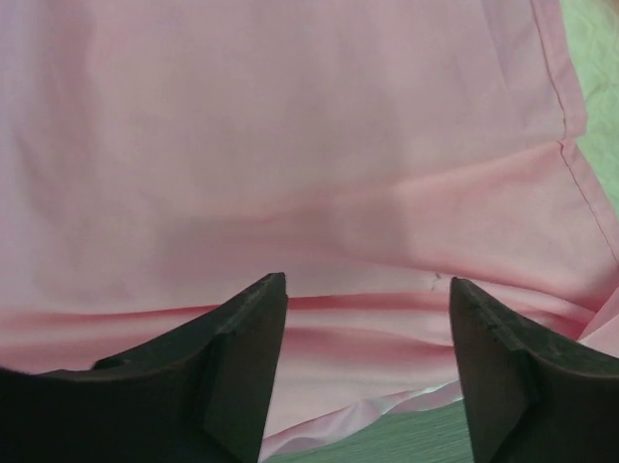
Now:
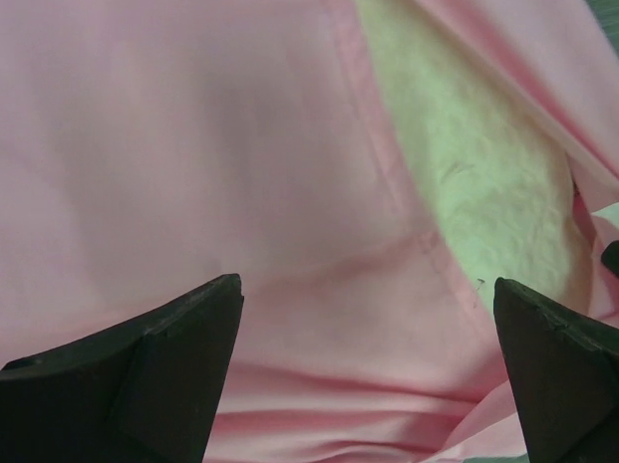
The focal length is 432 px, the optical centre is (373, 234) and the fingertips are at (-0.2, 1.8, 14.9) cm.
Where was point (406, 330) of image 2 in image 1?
[546, 235]
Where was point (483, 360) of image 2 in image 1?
[611, 272]
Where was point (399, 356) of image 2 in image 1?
[540, 259]
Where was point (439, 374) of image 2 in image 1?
[572, 280]
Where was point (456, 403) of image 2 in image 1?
[583, 309]
